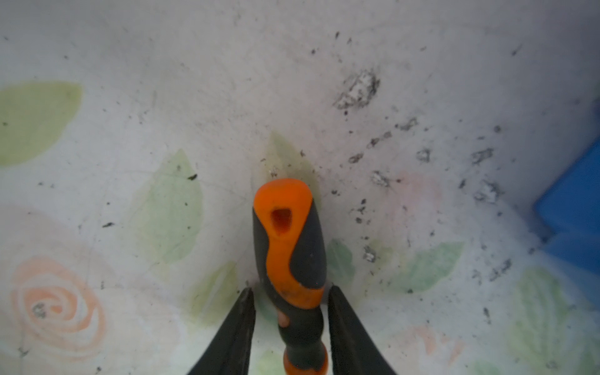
Report the depth value at the point at 482,207. In cm, please. Digits only.
Answer:
9.0
need distance the point at 482,207 to the point at 535,251
In cm, please. Digits only.
Answer:
3.3
Distance of the point at 535,251 from the lens in cm? Digits only.
Answer:
9.4
Distance of the point at 259,67 from the lens in cm? Digits only.
Answer:
7.9
